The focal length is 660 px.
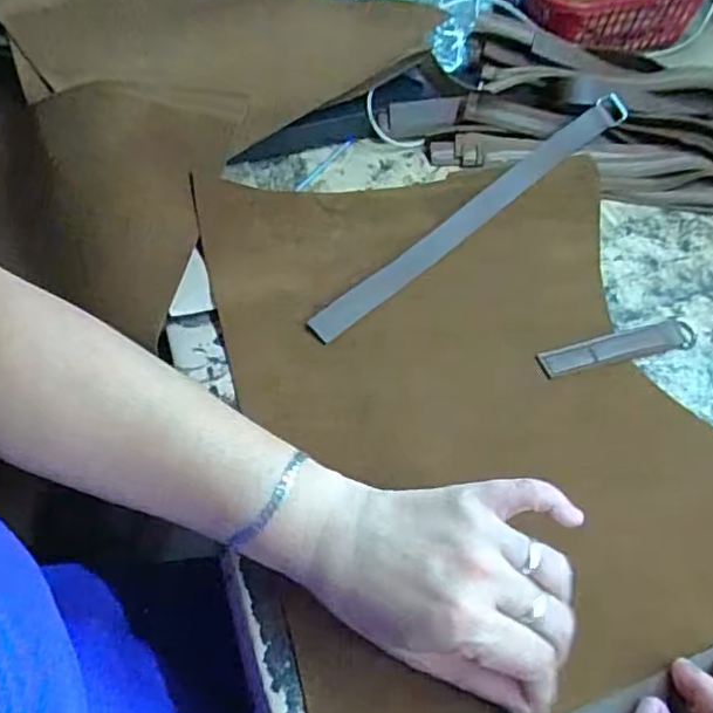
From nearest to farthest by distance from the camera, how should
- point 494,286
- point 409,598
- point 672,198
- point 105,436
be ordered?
point 409,598 → point 105,436 → point 494,286 → point 672,198

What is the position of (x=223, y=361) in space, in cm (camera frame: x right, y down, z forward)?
(-8.5, 0.3, 41.8)

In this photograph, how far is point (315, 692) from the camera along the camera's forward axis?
297mm

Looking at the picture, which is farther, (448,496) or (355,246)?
(355,246)

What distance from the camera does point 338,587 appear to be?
0.931ft

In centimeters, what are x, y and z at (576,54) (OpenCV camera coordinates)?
(19.5, -26.7, 58.3)

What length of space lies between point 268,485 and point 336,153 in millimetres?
348

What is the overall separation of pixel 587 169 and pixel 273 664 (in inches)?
17.38

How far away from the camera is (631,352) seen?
0.423 meters

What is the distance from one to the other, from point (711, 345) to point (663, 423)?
0.261 ft

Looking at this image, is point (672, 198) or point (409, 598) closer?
point (409, 598)

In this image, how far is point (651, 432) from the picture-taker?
15.25 inches

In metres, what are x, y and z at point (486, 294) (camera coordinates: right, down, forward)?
(0.091, -0.043, 0.456)

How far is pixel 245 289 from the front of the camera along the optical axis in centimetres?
44.6

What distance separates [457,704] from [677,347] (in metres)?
0.271

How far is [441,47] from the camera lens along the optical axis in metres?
0.600

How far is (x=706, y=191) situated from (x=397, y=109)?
26.1 cm

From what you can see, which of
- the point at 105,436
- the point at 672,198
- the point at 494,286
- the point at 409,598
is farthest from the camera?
the point at 672,198

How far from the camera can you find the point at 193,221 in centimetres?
46.9

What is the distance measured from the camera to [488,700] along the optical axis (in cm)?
28.7

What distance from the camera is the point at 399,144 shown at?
563 millimetres

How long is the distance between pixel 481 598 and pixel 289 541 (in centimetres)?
8.7

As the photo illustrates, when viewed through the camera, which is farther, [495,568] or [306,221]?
[306,221]
